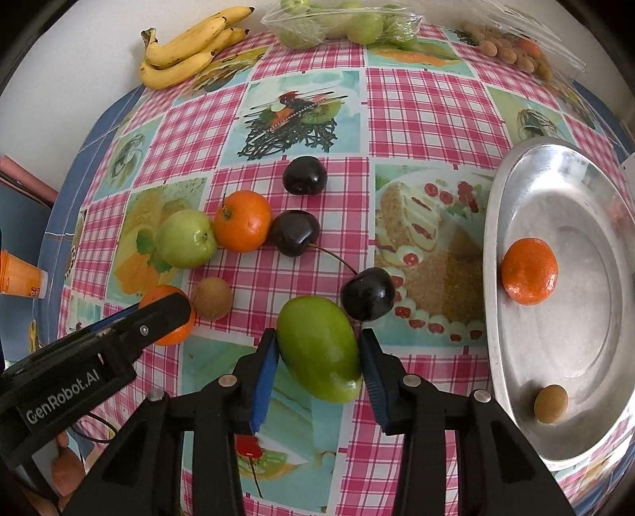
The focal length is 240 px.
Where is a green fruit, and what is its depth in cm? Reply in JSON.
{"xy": [316, 337], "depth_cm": 10.0}
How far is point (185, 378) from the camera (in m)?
0.139
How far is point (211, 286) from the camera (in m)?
0.128
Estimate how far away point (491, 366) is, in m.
0.080
